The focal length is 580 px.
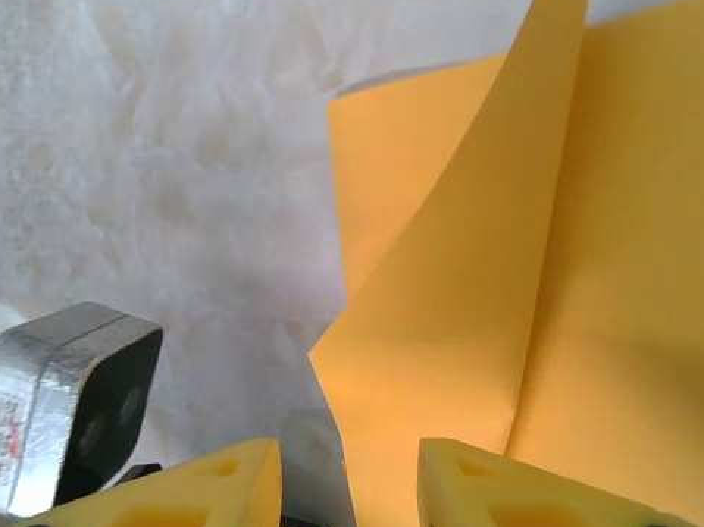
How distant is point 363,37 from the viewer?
0.474 ft

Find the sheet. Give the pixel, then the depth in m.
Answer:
(613, 254), 0.105 m

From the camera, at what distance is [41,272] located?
1.263ft

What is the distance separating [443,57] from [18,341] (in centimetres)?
10.8

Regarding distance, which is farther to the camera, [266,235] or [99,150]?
[99,150]

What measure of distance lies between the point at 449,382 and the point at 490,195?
0.132 ft

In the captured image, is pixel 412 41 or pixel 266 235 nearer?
pixel 412 41

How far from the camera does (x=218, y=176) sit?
0.204 metres

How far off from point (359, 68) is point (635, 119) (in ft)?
0.234

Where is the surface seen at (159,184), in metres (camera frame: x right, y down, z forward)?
(-0.080, -0.033, 0.238)

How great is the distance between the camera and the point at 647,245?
0.101 metres

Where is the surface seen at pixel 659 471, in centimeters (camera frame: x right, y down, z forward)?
(5.5, 3.7, 10.4)

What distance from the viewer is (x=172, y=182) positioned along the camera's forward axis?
22.9 cm

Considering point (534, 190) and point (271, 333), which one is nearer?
point (534, 190)

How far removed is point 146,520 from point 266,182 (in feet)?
0.411

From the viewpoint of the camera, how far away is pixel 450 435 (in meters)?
0.128

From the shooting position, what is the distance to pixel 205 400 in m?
0.231

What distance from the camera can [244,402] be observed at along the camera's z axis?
208 millimetres
